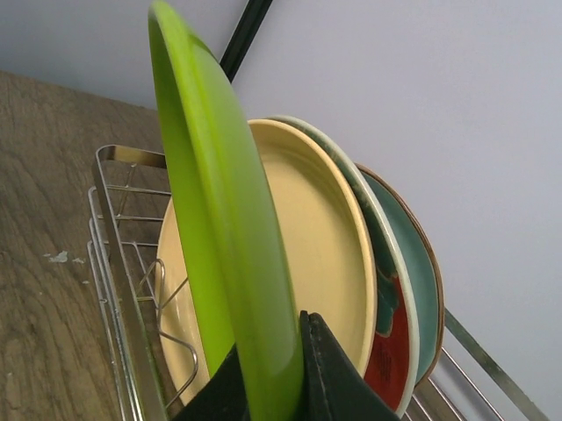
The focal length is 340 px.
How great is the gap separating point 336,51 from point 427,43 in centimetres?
14.7

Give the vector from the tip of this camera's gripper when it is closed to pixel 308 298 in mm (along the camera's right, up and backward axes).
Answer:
(15, -16, -99)

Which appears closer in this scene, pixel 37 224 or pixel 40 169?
pixel 37 224

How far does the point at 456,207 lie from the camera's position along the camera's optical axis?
1.390 ft

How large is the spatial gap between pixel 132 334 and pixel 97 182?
0.373 ft

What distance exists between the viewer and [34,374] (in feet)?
0.71

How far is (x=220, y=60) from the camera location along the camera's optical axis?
70.8 cm

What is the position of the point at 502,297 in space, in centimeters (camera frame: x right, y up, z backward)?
(25.6, -10.0, -38.8)

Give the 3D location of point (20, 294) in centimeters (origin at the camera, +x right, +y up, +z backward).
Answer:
(-19.1, -6.2, -25.0)

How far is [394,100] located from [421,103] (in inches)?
1.57

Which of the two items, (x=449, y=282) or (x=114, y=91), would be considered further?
(x=114, y=91)

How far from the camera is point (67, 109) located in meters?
0.48

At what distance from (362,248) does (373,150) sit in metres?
0.38

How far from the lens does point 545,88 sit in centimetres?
36.2

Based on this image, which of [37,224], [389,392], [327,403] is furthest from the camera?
[37,224]

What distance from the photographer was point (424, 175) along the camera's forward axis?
450mm

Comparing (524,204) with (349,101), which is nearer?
(524,204)

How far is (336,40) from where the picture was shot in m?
0.55

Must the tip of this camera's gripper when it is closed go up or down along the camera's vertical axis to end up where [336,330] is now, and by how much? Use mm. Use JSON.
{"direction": "down", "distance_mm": 26}

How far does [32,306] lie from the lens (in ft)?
0.81

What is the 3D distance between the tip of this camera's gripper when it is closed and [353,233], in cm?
8.5

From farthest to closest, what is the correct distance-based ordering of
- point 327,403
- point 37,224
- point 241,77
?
point 241,77
point 37,224
point 327,403

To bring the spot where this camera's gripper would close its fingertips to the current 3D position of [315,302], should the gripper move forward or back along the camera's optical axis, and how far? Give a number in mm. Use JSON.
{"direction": "forward", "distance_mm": 95}

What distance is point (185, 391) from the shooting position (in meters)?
0.23

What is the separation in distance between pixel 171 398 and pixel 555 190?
41.6 centimetres

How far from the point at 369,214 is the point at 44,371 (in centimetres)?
23.0

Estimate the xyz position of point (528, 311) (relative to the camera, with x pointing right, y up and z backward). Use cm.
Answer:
(27.3, -11.2, -37.2)
